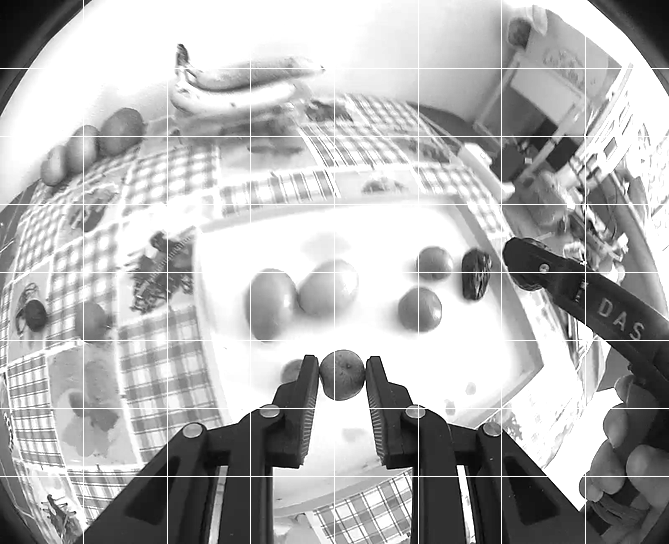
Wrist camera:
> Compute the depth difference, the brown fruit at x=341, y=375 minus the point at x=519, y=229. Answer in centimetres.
about -21.4 cm
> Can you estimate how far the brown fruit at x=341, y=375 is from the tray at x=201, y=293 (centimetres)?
about 12.7 cm
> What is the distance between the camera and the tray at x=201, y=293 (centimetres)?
about 17.4 cm
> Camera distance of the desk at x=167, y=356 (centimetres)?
about 17.0 cm
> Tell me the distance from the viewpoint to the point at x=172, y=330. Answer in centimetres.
about 17.9 cm
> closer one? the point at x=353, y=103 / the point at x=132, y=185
the point at x=132, y=185
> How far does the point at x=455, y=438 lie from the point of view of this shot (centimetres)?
about 6.5 cm
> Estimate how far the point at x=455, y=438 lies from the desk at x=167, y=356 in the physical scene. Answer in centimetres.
about 20.4 cm
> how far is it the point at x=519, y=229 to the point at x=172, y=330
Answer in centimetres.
about 46.7 cm
